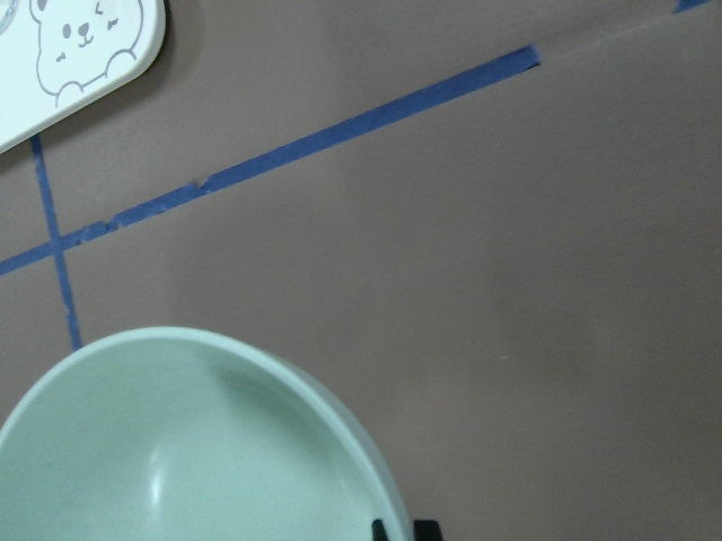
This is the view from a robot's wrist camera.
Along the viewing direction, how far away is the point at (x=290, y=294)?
27.8 cm
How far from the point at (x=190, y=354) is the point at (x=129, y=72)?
20.9 cm
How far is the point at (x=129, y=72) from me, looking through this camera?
30.7 cm
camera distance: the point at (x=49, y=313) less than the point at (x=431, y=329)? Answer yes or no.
no
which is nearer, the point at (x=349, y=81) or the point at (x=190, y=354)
the point at (x=190, y=354)
